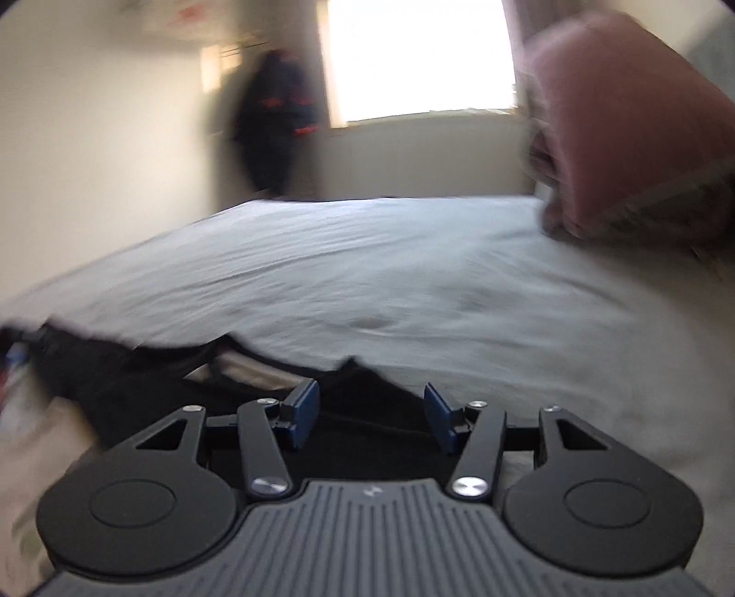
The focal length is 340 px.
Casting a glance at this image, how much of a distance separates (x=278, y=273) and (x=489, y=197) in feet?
2.953

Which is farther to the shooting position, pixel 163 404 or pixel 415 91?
pixel 415 91

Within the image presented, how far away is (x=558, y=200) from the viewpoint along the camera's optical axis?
2.012ft

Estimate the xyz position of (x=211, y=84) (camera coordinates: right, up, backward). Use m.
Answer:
(-1.192, 1.658, -1.967)

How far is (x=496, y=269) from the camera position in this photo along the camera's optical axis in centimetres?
46.4

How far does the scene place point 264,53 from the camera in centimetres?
206.9

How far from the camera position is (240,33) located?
1.944m

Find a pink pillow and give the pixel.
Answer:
(620, 115)

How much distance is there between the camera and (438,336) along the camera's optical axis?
320 millimetres

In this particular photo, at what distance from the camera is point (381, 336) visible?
33.5 centimetres

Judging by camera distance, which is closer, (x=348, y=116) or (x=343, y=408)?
(x=343, y=408)

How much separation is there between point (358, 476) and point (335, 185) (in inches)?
103.02

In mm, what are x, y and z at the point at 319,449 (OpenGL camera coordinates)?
(-32, -91, -201)

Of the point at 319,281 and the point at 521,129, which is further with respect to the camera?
the point at 521,129

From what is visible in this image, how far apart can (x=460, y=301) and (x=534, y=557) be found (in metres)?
0.358

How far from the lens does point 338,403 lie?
238 mm

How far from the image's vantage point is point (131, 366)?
0.306 m

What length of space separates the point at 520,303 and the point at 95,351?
0.544 meters
